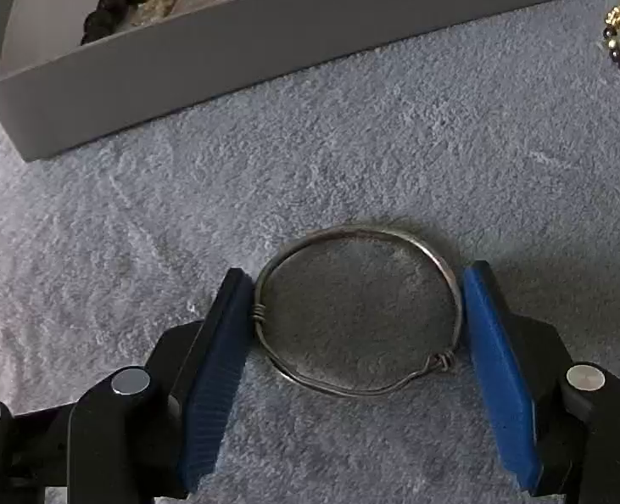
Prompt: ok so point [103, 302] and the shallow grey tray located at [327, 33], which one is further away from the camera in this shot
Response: The shallow grey tray located at [327, 33] is the farther one.

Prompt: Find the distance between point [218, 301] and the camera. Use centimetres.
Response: About 10.9 cm from the camera.

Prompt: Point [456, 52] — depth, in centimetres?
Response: Point [456, 52] sits about 17.0 cm away.

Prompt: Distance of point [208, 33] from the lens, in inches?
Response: I'd say 5.7 in.

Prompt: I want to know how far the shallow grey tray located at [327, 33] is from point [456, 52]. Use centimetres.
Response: About 4.7 cm, straight-line.

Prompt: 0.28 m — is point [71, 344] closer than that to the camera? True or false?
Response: True.

